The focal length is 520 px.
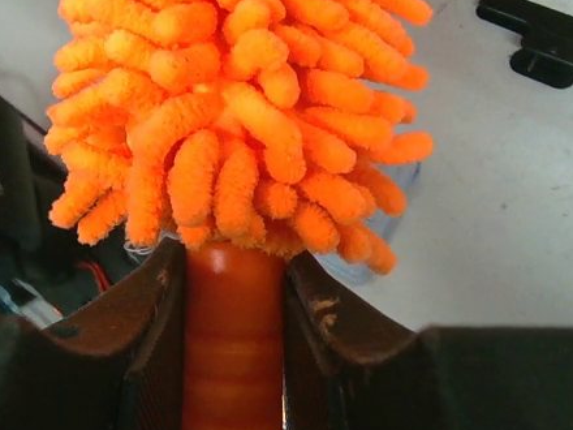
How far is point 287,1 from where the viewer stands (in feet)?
0.37

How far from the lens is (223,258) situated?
0.11m

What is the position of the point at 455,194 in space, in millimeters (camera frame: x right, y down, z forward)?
(96, -12, 304)

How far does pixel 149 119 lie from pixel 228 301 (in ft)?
0.14

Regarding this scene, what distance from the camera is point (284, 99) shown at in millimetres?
103

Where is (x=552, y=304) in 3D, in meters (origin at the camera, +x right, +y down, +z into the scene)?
(0.139, 0.046, 0.286)

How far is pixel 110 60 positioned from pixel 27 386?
85 millimetres

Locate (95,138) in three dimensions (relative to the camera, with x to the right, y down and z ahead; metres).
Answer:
(-0.042, -0.017, 0.109)

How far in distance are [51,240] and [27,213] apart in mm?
63

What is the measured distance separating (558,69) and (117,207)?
11.22 inches

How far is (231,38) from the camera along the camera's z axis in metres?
0.11

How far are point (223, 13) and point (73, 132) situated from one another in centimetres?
4.2

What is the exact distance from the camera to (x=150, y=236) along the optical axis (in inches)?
3.97

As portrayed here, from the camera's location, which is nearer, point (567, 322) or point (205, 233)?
point (205, 233)

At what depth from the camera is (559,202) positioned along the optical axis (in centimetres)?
29.4

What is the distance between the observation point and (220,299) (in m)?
0.11

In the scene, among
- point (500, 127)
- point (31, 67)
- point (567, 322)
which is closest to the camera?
point (567, 322)

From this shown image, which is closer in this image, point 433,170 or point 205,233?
point 205,233

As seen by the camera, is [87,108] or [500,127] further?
[500,127]

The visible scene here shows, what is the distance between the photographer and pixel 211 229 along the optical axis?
10.6 cm

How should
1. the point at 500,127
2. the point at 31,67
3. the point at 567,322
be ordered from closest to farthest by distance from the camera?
the point at 567,322
the point at 500,127
the point at 31,67

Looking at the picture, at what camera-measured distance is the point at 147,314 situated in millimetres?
86

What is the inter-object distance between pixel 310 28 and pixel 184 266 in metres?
0.06
